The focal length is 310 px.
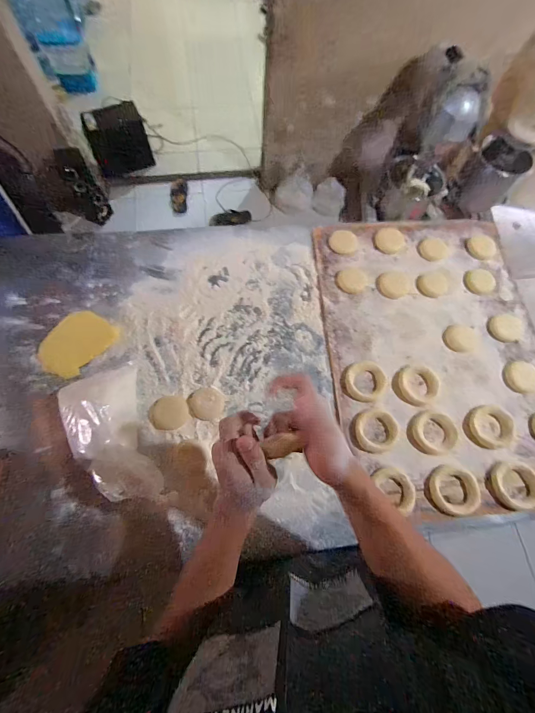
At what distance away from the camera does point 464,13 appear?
1.36m

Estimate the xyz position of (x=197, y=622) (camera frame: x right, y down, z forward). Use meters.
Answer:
(-0.081, 0.310, 0.357)

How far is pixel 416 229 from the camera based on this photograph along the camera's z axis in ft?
2.26

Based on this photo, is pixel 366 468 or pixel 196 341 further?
pixel 196 341

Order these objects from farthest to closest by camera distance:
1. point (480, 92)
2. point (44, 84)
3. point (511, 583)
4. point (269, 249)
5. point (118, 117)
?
point (118, 117) → point (44, 84) → point (480, 92) → point (269, 249) → point (511, 583)

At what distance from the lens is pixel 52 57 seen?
5.913 feet

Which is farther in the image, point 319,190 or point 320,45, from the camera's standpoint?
point 319,190

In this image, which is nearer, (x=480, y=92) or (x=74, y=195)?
(x=480, y=92)

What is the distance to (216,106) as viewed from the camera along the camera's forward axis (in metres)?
2.05

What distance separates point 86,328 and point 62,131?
1.40 metres

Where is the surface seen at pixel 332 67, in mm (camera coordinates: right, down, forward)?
(289, -1299, 1378)

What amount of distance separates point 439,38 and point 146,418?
6.902 ft

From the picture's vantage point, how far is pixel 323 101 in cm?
146.6

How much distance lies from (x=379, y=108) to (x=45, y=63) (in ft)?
6.21

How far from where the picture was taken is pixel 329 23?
128.9 centimetres

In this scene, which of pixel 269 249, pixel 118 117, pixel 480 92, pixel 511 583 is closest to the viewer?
pixel 511 583

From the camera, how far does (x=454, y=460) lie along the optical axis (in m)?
0.53

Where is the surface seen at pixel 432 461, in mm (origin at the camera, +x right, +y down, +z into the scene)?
(281, 180, 524)

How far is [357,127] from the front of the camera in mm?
1588

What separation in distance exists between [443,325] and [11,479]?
0.81 meters

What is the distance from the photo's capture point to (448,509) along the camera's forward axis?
496 mm

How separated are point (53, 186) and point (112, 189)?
0.44 meters

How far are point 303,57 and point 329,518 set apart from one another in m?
1.75
